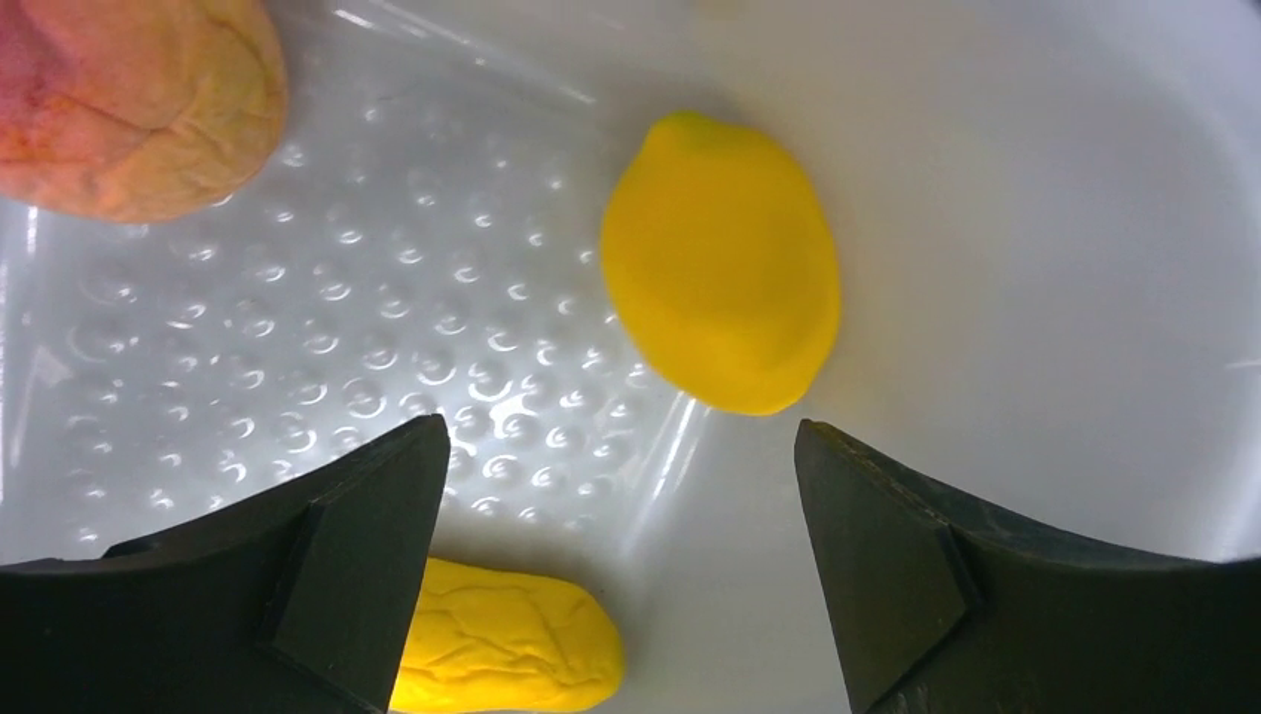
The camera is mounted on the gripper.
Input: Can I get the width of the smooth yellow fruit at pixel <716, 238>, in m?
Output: It's about 0.073 m across.
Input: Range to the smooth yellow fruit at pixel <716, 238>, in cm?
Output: About 15.6 cm.
